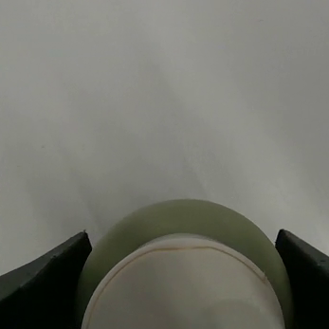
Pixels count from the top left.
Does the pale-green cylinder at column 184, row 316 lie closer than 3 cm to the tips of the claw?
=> nope
